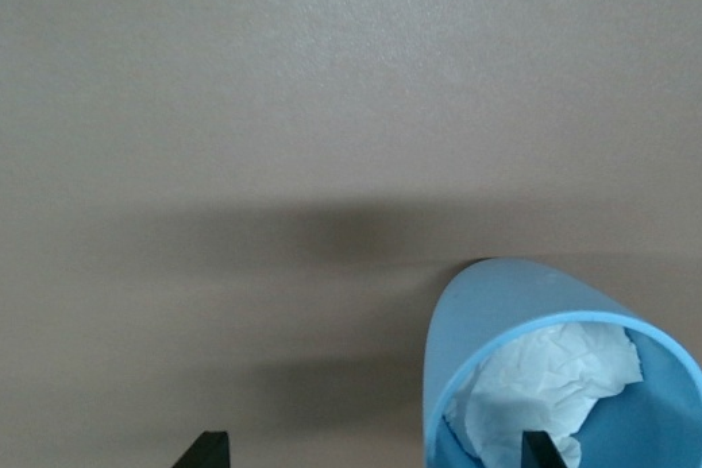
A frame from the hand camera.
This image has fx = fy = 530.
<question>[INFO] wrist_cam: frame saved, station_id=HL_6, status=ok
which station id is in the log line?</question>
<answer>The station id in the log line is HL_6.</answer>
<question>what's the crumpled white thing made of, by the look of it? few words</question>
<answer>thin paper or tissue</answer>
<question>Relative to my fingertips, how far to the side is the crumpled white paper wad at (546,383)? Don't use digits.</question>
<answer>six centimetres to the right</answer>
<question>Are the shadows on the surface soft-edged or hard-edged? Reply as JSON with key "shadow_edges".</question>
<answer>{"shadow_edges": "soft"}</answer>
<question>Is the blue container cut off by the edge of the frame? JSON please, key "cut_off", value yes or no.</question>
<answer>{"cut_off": "yes"}</answer>
